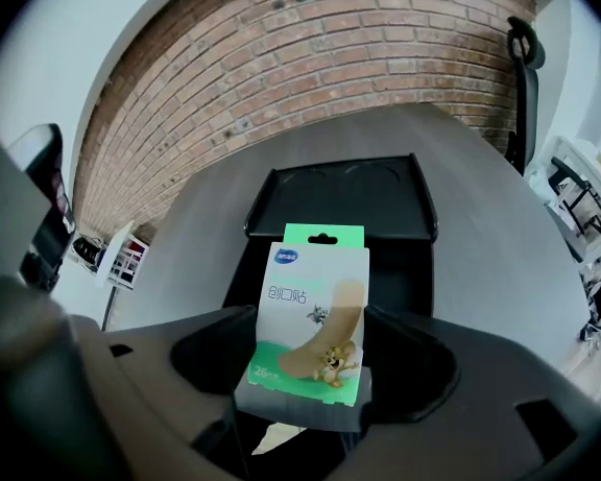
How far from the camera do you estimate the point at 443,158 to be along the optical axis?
24.1cm

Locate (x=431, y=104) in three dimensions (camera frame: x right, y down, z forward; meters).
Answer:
(0.493, -0.511, 0.352)

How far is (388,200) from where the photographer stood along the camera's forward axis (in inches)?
6.70

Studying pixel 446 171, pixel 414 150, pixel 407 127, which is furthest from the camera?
pixel 407 127

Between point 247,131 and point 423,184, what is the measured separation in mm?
679

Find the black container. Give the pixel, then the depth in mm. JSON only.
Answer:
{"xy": [344, 199], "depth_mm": 193}

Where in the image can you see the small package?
(311, 320)

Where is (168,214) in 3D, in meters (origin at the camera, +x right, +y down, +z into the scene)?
(-0.587, -0.105, 0.582)

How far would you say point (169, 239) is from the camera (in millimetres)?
459

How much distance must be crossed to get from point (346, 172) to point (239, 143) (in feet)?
2.027

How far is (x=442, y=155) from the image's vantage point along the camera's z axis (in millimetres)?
244

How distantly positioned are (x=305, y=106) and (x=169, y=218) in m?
0.701

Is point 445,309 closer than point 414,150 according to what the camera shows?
Yes

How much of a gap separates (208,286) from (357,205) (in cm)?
31.1

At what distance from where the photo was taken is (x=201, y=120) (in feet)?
1.642

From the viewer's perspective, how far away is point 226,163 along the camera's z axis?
1.975 feet

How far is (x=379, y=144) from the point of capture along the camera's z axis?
13.06 inches

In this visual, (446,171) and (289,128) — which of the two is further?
(289,128)

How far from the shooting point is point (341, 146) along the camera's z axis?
1.243 ft
